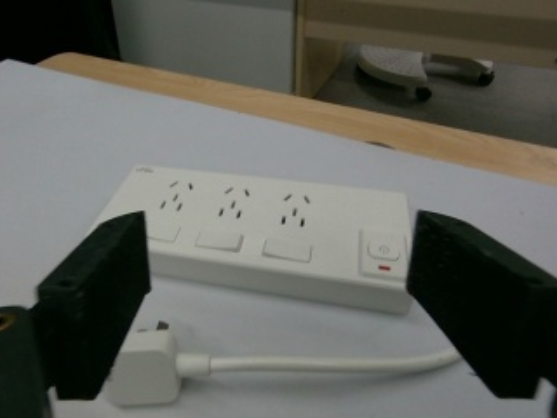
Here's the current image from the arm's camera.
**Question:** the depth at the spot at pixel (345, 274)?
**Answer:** The depth is 223 millimetres.

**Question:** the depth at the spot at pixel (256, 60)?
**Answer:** The depth is 1476 millimetres.

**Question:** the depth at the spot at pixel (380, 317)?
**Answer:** The depth is 231 millimetres.

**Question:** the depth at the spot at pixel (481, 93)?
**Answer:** The depth is 1762 millimetres.

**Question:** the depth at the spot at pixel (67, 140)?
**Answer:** The depth is 373 millimetres.

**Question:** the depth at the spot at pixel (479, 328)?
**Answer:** The depth is 80 millimetres.

